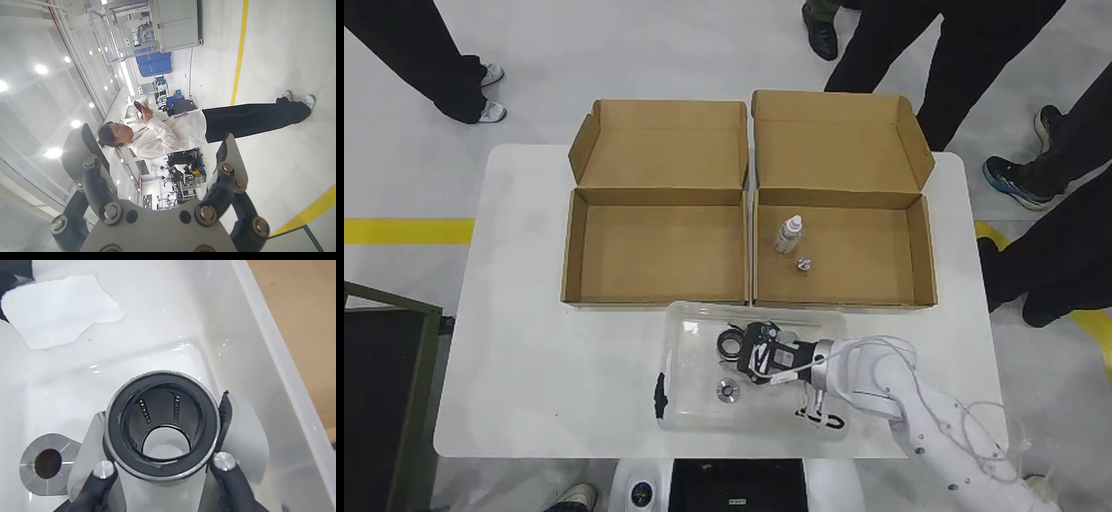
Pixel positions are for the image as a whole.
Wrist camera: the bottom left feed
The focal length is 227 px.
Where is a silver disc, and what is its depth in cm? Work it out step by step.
Location: (47, 463)
Edges: (38, 495), (56, 433)
Size in pixels = sqrt((56 - 38)^2 + (495 - 433)^2) = 65 px
Physical size: about 3.7 cm
Distance from the camera = focal length * physical size / size in pixels = 227 * 3.7 / 65 = 12.9 cm
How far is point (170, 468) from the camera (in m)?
0.096
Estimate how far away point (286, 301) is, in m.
0.215
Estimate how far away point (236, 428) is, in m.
0.100
